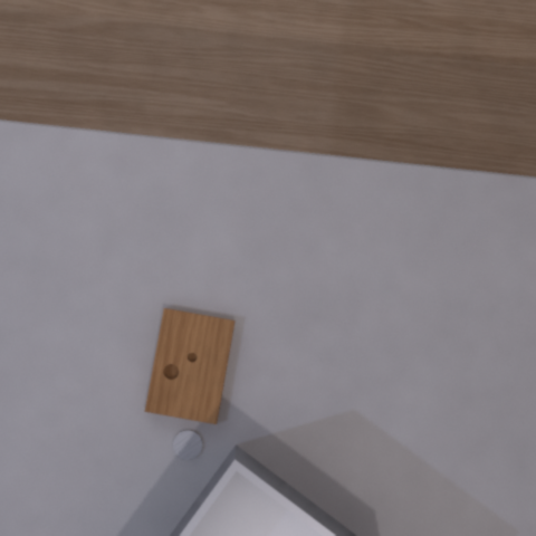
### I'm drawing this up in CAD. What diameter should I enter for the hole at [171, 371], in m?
0.011

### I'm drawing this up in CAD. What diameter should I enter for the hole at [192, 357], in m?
0.007

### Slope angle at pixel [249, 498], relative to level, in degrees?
0

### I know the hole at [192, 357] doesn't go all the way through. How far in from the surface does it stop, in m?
0.004

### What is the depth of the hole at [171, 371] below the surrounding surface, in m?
0.005

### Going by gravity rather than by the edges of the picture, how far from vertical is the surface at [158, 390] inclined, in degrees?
90

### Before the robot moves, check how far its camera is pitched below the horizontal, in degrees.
84

